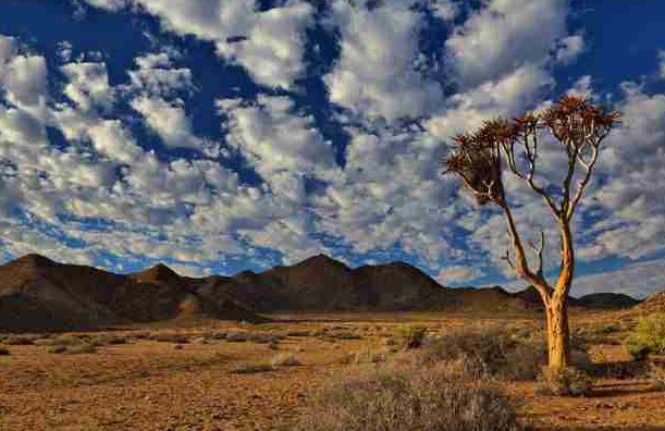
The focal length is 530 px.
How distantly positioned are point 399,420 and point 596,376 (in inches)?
377

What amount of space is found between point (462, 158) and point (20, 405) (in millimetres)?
12639

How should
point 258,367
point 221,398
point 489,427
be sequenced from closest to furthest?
point 489,427, point 221,398, point 258,367

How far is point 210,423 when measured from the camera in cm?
941

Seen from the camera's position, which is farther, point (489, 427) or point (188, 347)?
point (188, 347)

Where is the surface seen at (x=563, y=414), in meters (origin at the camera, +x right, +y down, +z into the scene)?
(4.07, 3.52, 9.45)

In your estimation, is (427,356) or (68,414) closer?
(68,414)

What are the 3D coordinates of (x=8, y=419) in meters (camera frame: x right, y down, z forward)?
(-6.21, 3.91, 9.75)

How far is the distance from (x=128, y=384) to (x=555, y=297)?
1162 cm

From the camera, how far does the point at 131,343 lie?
105ft

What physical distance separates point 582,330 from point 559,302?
20.8 m

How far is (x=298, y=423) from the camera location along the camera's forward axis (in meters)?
7.46

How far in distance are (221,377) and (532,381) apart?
9.11 m

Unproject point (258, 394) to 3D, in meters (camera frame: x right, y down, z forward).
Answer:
(-1.82, 4.40, 12.78)

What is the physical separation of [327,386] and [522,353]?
28.0 feet

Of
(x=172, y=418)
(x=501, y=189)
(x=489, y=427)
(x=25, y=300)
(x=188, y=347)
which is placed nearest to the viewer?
(x=489, y=427)

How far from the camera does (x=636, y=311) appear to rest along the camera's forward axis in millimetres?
44049

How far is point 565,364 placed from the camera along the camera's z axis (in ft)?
41.5

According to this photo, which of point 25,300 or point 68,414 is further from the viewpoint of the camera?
point 25,300

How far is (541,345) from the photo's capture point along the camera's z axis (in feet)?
49.8

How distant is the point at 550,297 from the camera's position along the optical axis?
43.0ft

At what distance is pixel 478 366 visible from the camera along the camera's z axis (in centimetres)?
1412

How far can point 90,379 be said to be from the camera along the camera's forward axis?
15.6m
